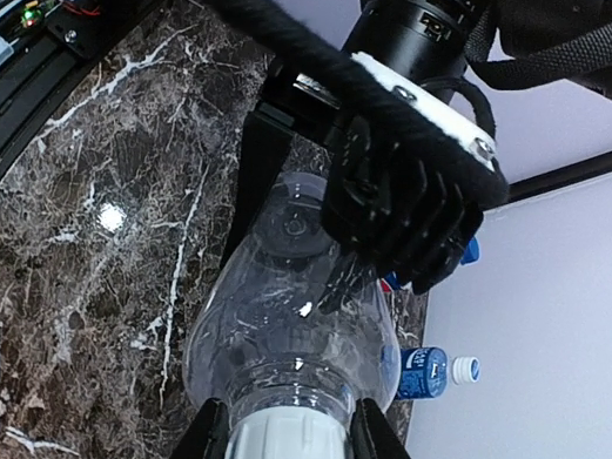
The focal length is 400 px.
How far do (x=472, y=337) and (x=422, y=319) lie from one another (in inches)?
4.16

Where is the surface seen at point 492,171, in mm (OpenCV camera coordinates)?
(38, -11, 75)

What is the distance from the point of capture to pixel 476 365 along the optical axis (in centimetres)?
41.1

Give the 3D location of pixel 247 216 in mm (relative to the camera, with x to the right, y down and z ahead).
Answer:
(-24, -5, 165)

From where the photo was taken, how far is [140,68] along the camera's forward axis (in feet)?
1.394

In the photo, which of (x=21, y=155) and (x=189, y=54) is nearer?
(x=21, y=155)

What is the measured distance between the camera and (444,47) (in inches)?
5.80

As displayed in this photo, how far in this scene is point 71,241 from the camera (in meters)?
0.331

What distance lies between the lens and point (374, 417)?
0.272ft

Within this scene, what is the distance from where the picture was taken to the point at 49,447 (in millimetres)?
267

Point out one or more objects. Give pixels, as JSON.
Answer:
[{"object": "unlabelled clear bottle", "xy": [288, 330]}]

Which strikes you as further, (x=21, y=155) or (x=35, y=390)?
(x=21, y=155)

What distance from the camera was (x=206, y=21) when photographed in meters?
0.522

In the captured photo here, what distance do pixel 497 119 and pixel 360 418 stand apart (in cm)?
72.4

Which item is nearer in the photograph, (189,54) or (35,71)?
(35,71)

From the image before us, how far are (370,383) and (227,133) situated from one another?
445 millimetres

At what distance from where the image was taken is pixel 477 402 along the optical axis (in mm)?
617

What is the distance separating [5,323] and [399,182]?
13.52 inches
